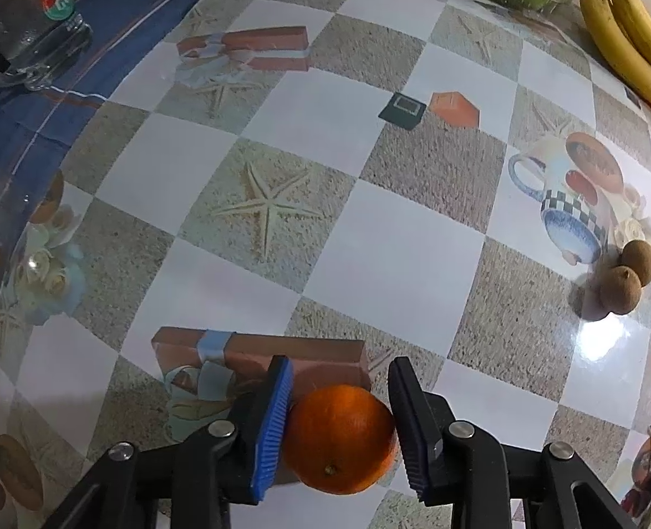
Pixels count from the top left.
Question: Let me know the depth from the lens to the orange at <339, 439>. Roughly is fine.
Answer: 9 cm.

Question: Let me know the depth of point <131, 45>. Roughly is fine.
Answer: 20 cm.

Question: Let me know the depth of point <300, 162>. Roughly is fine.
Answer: 16 cm.

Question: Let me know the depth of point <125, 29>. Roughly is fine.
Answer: 21 cm.

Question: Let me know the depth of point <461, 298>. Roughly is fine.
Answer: 14 cm.

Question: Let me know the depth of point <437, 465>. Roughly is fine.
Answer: 6 cm.

